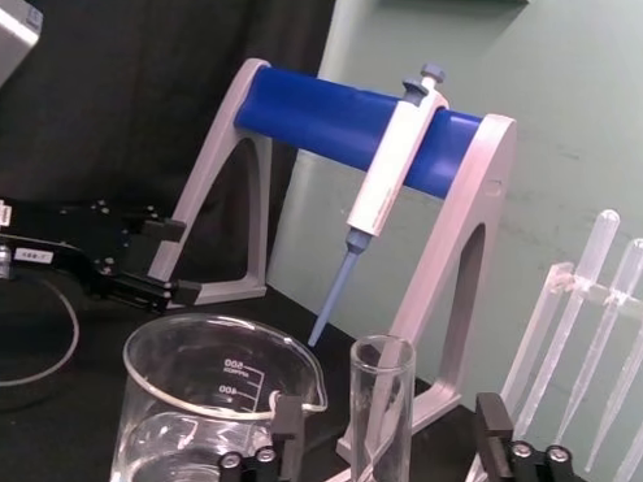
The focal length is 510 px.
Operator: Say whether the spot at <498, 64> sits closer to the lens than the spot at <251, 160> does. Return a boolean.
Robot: false
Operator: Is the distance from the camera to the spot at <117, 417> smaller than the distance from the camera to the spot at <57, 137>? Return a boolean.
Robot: true
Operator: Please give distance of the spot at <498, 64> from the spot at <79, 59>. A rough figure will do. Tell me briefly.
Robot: Close to 24 inches.
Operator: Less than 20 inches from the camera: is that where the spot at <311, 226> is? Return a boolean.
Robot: false
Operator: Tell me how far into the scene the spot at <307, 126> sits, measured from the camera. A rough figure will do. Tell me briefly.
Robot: Estimated at 19 inches.
